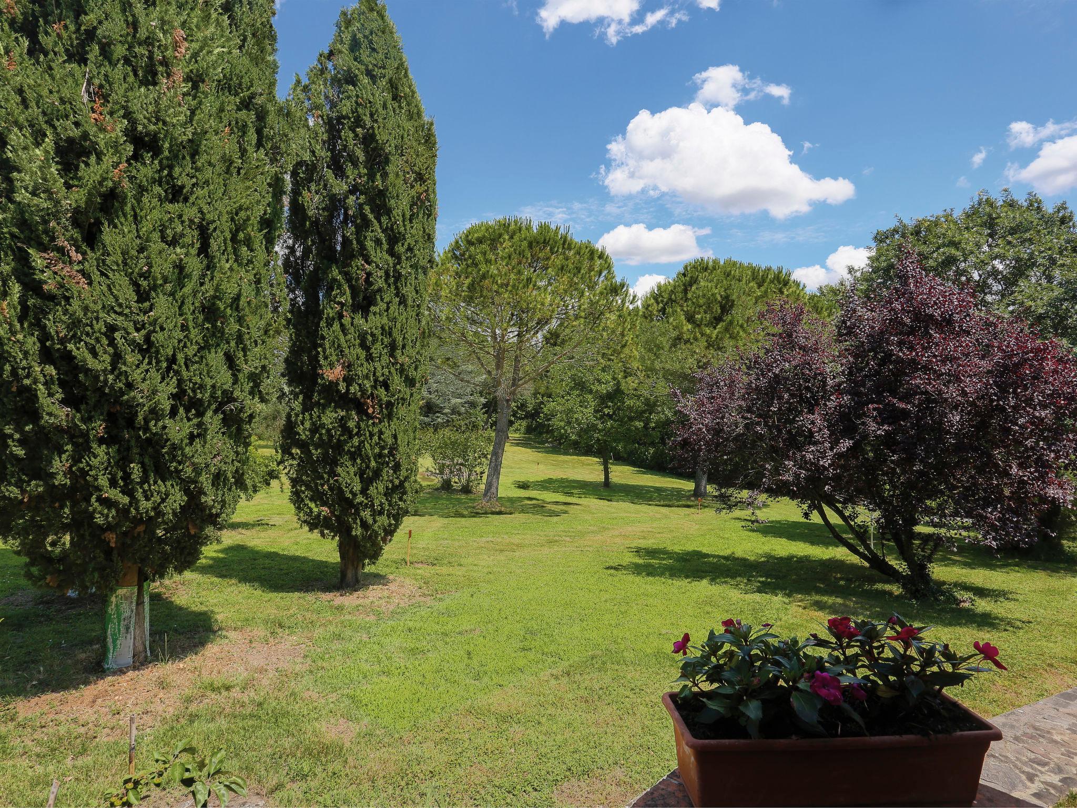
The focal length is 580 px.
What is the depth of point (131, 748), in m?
3.328
